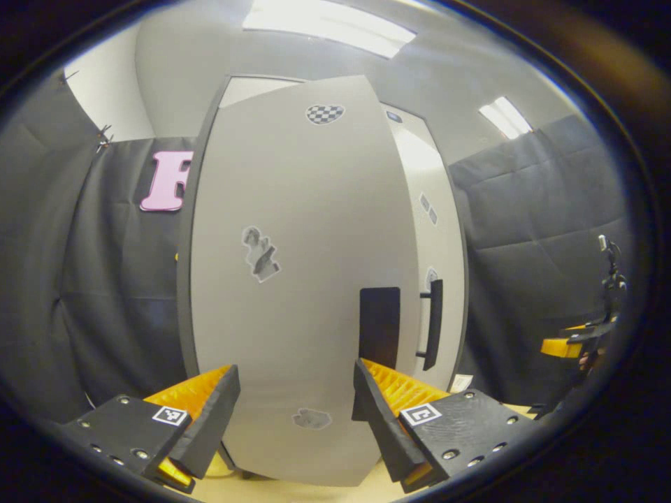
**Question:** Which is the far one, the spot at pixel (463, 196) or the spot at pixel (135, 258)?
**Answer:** the spot at pixel (463, 196)

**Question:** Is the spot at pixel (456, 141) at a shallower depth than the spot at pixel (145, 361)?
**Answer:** no

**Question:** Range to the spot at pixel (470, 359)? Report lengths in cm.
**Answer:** around 100.8 cm

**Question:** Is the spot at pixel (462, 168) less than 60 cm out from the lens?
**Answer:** no

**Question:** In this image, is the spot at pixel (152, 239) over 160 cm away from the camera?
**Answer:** no

